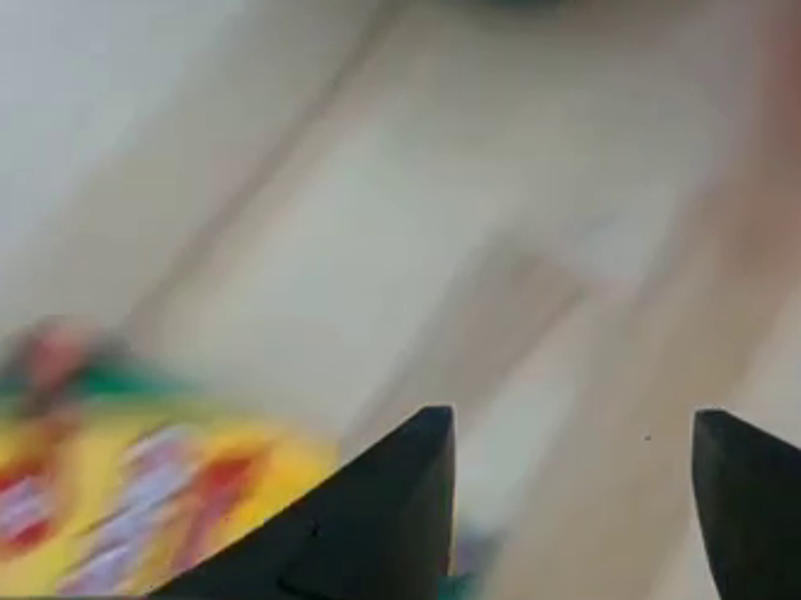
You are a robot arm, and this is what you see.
Distance from the claw tips to the flat yellow-and-green box at (x=85, y=506) is estimated at 11 centimeters.
